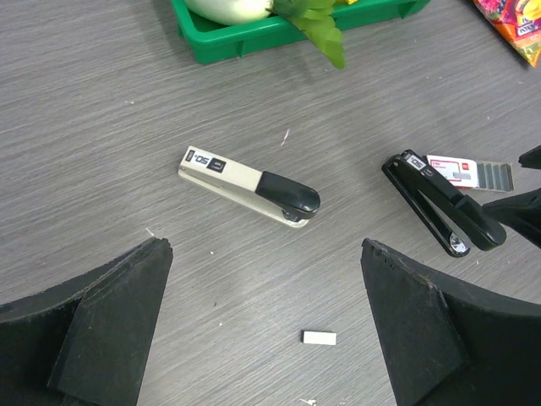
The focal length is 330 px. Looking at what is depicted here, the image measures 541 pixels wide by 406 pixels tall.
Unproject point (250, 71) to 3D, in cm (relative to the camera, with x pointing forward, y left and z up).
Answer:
(40.3, 2.5, 16.2)

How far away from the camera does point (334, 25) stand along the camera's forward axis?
0.34 m

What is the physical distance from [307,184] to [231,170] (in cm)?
10.3

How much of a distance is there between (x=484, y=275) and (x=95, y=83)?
0.52 metres

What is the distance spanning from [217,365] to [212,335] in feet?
0.10

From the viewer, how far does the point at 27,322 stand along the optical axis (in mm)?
61

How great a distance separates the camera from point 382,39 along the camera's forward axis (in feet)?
1.51

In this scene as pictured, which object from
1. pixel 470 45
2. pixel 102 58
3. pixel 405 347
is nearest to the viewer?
pixel 405 347

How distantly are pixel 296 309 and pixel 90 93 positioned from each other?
0.32 m

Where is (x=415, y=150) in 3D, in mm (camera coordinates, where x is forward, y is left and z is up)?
(434, -189, 72)

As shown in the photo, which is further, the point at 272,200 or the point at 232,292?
the point at 232,292

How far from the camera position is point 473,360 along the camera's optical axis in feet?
0.23

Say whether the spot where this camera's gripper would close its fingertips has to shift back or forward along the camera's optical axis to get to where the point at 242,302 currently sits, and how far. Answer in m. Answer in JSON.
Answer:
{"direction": "forward", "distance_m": 0.197}

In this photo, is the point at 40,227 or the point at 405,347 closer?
the point at 405,347

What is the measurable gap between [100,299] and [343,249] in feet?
1.06

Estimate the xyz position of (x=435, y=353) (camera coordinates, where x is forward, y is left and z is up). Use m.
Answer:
(0.085, -0.042, -0.038)

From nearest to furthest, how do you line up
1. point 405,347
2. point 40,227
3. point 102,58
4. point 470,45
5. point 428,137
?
point 405,347
point 40,227
point 102,58
point 428,137
point 470,45

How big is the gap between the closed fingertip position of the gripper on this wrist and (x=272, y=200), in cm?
17.4

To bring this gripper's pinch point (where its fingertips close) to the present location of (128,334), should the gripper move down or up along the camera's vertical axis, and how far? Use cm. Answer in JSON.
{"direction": "down", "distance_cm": 2.3}

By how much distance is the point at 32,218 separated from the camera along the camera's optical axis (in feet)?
1.04

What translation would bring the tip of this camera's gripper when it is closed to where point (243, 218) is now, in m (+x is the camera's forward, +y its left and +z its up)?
(0.215, 0.028, 0.003)

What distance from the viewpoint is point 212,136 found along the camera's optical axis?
1.232 ft

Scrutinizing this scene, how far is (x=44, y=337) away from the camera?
66mm

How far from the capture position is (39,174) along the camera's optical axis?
327mm

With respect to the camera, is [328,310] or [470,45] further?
[470,45]

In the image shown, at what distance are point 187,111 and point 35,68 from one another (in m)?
0.16

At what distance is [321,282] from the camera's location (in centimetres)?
37.0
